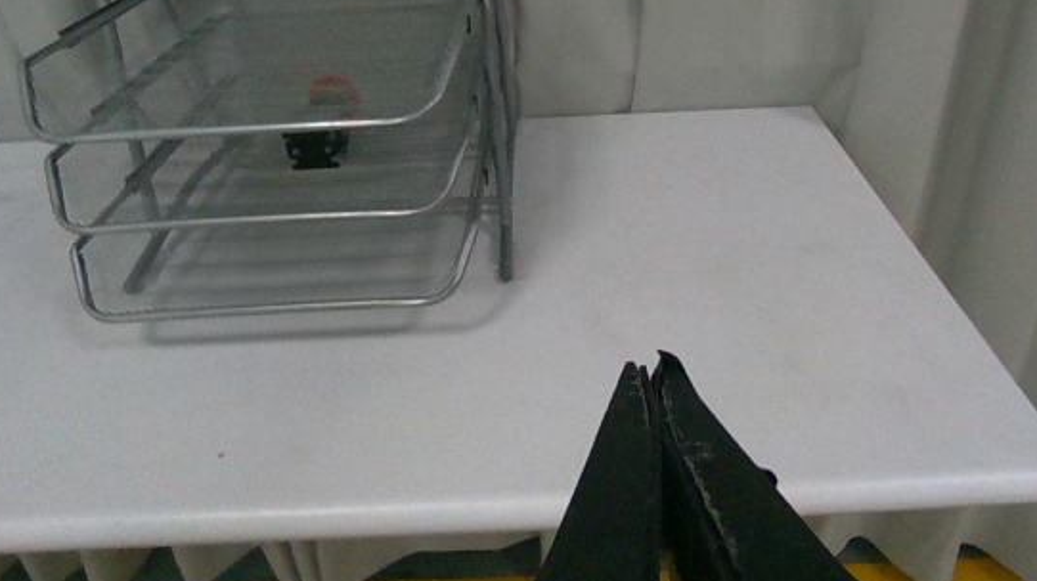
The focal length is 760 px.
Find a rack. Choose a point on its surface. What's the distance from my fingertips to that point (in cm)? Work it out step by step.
Where the fingertips would meet: at (615, 376), depth ≈ 10.0 cm
Rack: at (220, 188), depth ≈ 64.5 cm
Forward = object depth − fingertip depth = 64.5 − 10.0 = 54.5 cm
Right of the fingertips ≈ -29.2 cm
Down from the fingertips ≈ -3.8 cm
Straight-line distance = √(forward² + right² + down²) = √(54.5² + (-29.2)² + (-3.8)²) = 61.9 cm
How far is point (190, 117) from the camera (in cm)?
60.6
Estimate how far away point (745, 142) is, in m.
0.736
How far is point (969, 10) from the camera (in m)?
0.667
